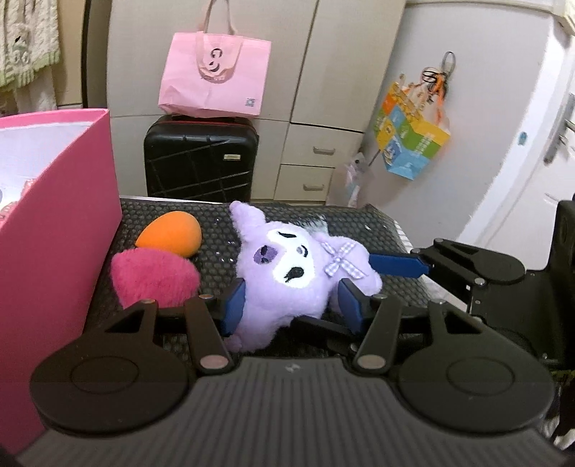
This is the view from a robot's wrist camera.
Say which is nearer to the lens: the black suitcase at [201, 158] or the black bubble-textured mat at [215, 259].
It looks like the black bubble-textured mat is nearer.
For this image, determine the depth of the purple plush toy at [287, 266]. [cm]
The camera is 15.4cm from the purple plush toy at [287, 266].
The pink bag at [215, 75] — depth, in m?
Estimated at 0.684m.
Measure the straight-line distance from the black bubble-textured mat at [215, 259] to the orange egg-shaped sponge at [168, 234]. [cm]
4.8cm or so.
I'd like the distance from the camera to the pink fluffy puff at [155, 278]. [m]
Estimated at 0.153m.
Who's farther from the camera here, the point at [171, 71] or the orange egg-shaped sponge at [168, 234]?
Farther: the point at [171, 71]
